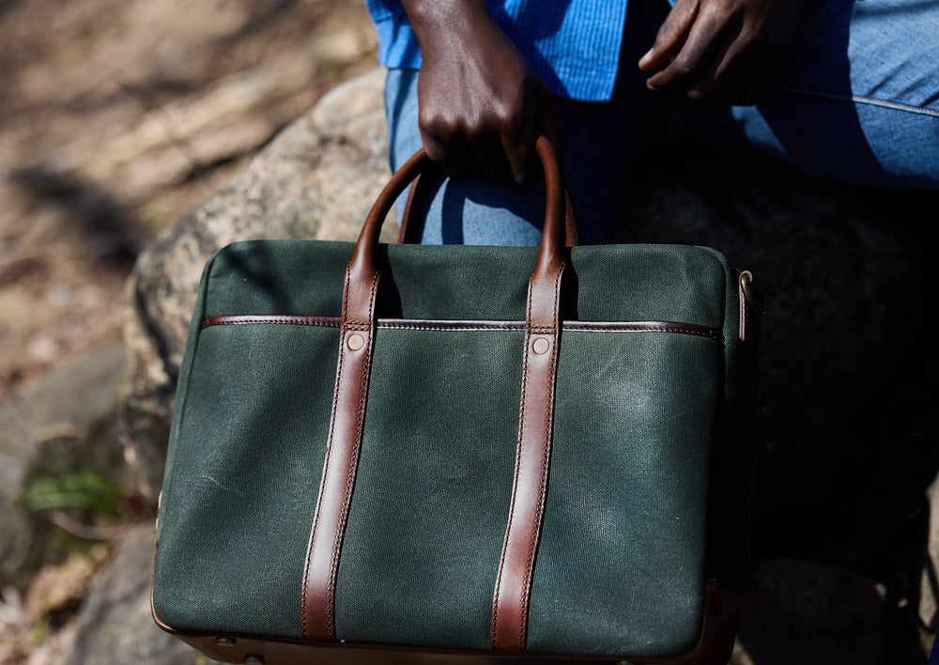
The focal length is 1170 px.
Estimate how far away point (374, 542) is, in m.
0.791
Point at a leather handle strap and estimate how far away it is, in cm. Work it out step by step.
Position in the image: (531, 430)
Opposite edges: (509, 652), (546, 141)
Size in the image = √((546 - 509)² + (652 - 141)²) = 512 px
True size ≈ 34.3 cm
Distance from the camera = focal length · true size / size in the image = 1170 · 34.3 / 512 = 78.4 cm
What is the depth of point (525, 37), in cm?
91.9
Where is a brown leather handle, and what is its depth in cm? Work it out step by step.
Position in the image: (527, 426)
Opposite edges: (331, 637), (542, 137)
Size in the image = √((542 - 331)² + (637 - 137)²) = 543 px
True size ≈ 36.8 cm
Distance from the camera = focal length · true size / size in the image = 1170 · 36.8 / 543 = 79.3 cm
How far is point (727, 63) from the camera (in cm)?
87.6
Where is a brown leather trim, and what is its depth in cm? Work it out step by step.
Position in the image: (469, 326)
Opposite edges: (202, 322), (720, 333)
Size in the image = √((720 - 202)² + (333 - 322)²) = 518 px
True size ≈ 36.1 cm
Distance from the camera = focal length · true size / size in the image = 1170 · 36.1 / 518 = 81.5 cm
